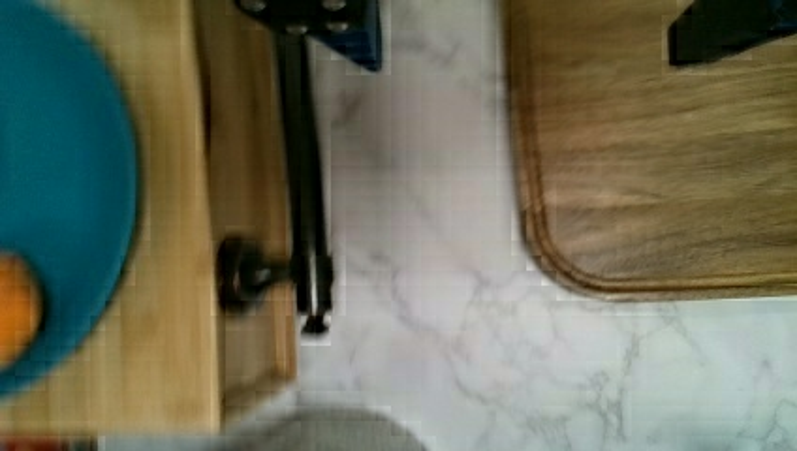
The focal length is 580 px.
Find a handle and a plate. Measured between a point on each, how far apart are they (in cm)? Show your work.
Handle: pixel (305, 188), depth ~ 34.1 cm
Plate: pixel (57, 188), depth ~ 32.2 cm
Offset across the image ~ 13.4 cm
Depth offset = 34.1 - 32.2 = 1.9 cm
Straight-line distance = sqrt(offset across the image**2 + depth offset**2) = sqrt(13.4**2 + 1.9**2) = 13.5 cm
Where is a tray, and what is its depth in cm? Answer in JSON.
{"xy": [658, 160], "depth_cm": 38.6}
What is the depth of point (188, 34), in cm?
31.8
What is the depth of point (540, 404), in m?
0.404
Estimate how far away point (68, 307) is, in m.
0.299
